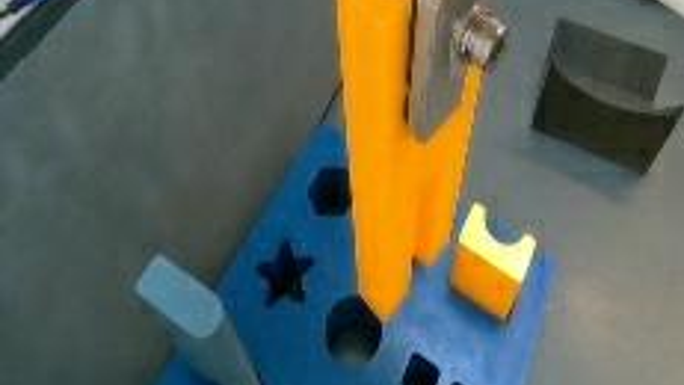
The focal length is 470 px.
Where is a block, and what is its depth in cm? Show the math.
Pixel: (487, 273)
Edges: (457, 249), (526, 276)
Span in pixels = sqrt((526 - 457)^2 + (276 - 249)^2) = 74 px
True span: about 4.8 cm
Depth = focal length * true span / span in pixels = 470 * 4.8 / 74 = 30.5 cm
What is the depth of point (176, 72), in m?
0.39
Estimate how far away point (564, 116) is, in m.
0.47
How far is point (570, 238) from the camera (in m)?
0.44
